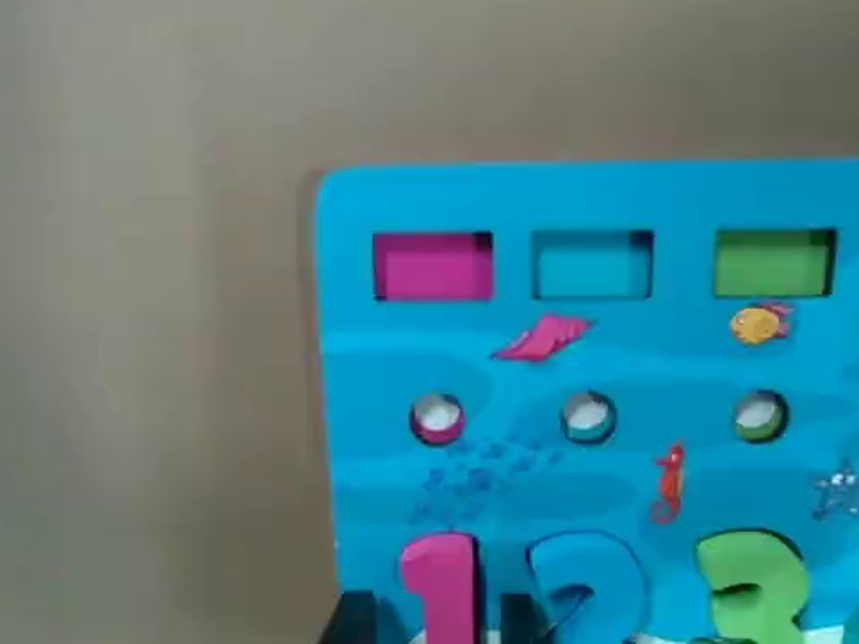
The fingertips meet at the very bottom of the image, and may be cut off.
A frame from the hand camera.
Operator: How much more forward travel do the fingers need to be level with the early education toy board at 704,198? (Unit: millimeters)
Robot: 5
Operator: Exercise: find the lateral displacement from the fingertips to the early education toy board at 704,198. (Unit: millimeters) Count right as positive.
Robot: 57
